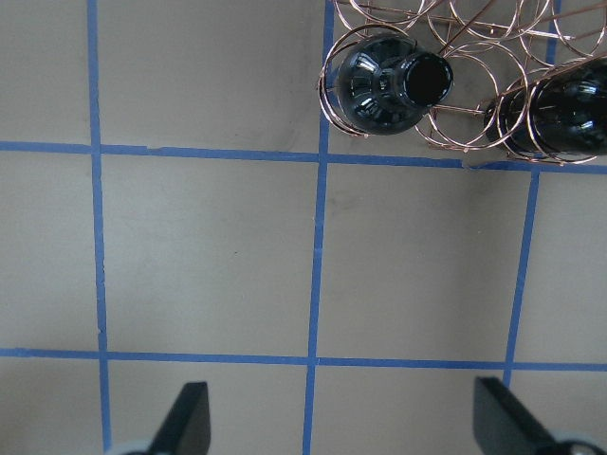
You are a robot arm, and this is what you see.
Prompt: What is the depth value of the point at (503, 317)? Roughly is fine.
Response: 0.52m

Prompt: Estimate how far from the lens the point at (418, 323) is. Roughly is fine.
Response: 0.52m

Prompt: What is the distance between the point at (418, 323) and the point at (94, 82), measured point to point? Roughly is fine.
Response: 0.45m

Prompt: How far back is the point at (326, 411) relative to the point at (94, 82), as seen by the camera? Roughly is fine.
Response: 0.07m

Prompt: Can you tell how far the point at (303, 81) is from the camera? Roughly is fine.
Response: 0.47m

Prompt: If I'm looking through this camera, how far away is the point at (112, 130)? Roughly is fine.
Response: 0.47m

